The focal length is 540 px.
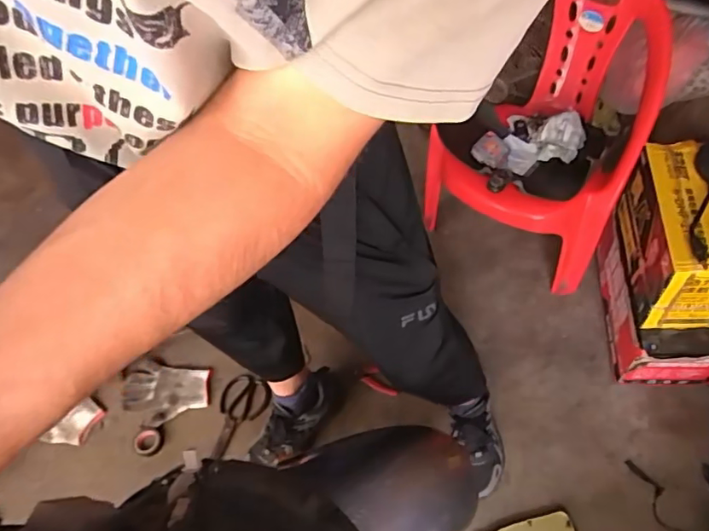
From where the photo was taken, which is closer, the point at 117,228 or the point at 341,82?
the point at 341,82

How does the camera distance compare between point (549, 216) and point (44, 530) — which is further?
point (549, 216)

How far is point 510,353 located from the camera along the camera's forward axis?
1222 mm

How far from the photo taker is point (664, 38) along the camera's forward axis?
3.261ft

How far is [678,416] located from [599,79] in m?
0.756

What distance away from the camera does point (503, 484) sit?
3.492 feet

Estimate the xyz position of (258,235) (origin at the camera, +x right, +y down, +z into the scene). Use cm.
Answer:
(-4.9, -1.4, 29.5)

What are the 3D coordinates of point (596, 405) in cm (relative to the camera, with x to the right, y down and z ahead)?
(55.6, 32.1, 114.1)

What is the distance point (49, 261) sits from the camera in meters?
0.292

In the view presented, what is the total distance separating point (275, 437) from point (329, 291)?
0.622 metres

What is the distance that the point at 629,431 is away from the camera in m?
1.081

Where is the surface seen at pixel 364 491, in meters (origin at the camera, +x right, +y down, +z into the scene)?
(0.016, 0.336, 0.771)

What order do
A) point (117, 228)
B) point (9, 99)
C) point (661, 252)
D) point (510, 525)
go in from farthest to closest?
point (510, 525) → point (661, 252) → point (9, 99) → point (117, 228)

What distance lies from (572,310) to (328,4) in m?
1.156

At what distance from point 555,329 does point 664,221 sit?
389mm

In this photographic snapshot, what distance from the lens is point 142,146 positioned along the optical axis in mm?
333

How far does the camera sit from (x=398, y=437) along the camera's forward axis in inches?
31.84

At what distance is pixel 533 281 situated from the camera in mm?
1321

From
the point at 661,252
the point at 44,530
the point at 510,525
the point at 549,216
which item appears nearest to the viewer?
the point at 44,530

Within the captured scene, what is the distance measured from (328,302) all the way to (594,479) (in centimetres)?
81.7

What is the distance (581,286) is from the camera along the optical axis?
4.109ft

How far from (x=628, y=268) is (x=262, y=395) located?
0.863 metres

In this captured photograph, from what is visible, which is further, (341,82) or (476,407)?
(476,407)
